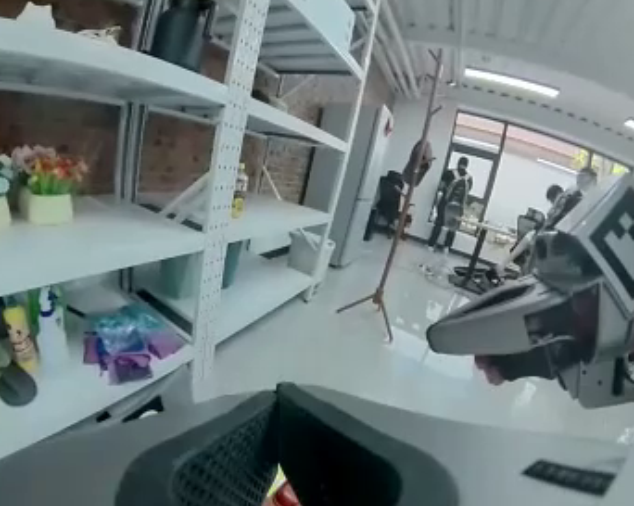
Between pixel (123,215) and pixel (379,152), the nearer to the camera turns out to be pixel (123,215).
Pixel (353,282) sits two hundred forty-five centimetres from the camera.
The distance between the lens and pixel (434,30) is two hundred eighty-five centimetres.
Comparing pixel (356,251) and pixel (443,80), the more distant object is pixel (443,80).
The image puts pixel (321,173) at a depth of two hundred fifty-five centimetres.
